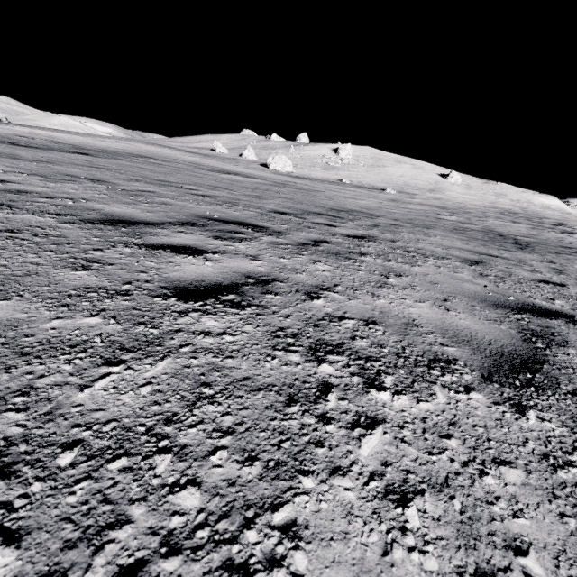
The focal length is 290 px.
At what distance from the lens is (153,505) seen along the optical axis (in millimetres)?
796

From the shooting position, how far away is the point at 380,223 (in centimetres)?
883

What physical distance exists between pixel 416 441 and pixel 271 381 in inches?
25.5

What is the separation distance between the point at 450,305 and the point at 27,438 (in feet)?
10.1

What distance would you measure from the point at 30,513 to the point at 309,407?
2.96ft

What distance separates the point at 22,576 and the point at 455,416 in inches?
60.5

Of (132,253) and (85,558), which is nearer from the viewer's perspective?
(85,558)

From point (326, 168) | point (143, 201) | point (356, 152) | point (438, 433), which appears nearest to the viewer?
point (438, 433)

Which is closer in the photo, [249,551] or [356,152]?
[249,551]

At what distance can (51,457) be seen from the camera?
2.84 feet

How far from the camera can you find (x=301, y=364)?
1511mm

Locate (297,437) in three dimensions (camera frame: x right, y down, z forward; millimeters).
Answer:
(36, 561, 1085)

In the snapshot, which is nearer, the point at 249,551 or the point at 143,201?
the point at 249,551

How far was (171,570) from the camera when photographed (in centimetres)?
68

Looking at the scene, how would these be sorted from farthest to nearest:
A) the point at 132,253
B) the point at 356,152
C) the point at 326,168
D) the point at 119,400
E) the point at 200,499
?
the point at 356,152 > the point at 326,168 > the point at 132,253 > the point at 119,400 > the point at 200,499

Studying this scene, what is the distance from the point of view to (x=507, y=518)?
36.9 inches

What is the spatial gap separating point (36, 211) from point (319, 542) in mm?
4194

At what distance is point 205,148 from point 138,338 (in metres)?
75.2

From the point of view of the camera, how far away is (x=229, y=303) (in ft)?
6.64

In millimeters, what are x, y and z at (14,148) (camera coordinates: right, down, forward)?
(-9462, -4848, 9977)

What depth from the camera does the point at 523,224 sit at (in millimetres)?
23812

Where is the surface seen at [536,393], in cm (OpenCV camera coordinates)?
(142, 60, 165)

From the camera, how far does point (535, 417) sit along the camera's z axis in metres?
1.44
